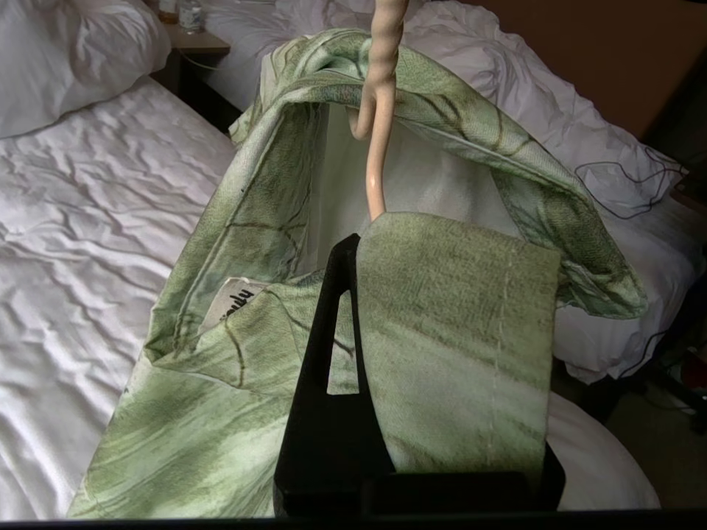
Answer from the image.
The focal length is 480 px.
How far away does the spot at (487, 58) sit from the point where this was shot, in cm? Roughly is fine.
123 cm
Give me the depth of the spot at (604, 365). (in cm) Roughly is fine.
112 cm
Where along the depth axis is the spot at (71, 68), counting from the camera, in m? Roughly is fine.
0.80 m
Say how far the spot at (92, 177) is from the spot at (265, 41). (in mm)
1030 mm
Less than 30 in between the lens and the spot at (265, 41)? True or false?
False
